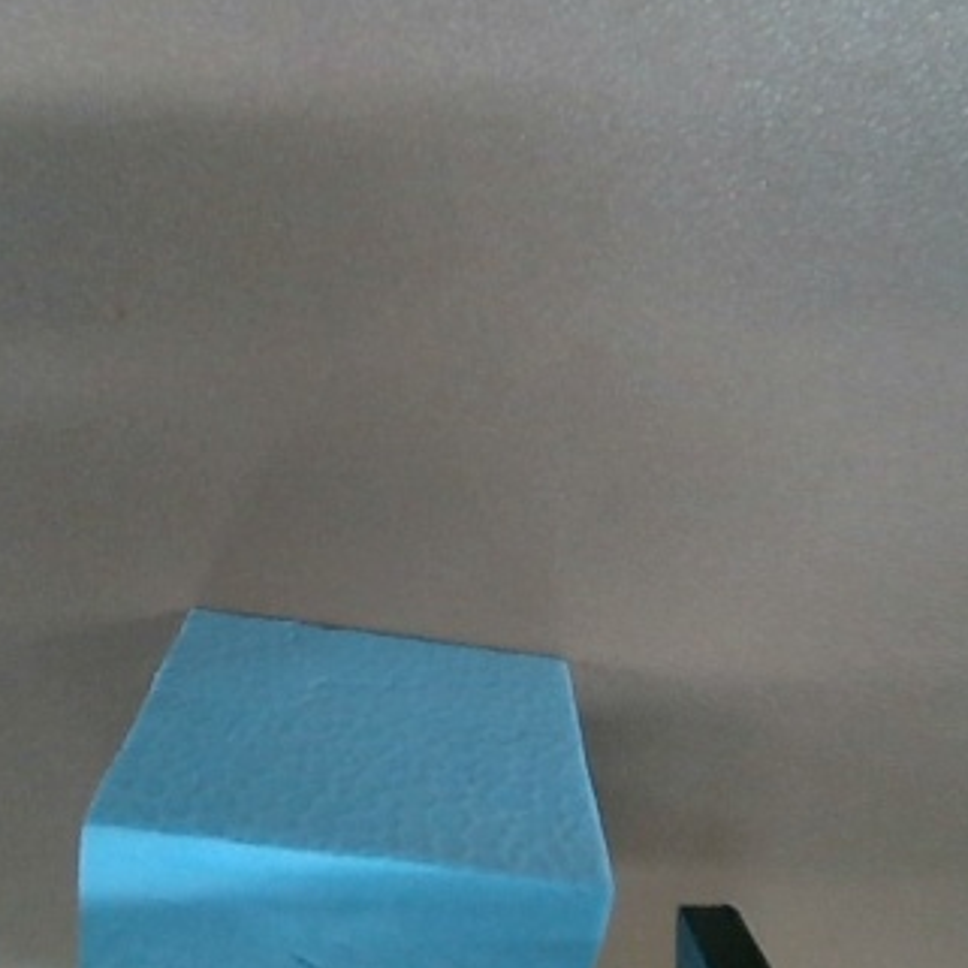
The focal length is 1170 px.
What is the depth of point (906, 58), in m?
0.15
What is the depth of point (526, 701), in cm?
17.1
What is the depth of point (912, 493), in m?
0.17
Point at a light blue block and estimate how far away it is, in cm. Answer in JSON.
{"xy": [348, 876], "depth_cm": 13.1}
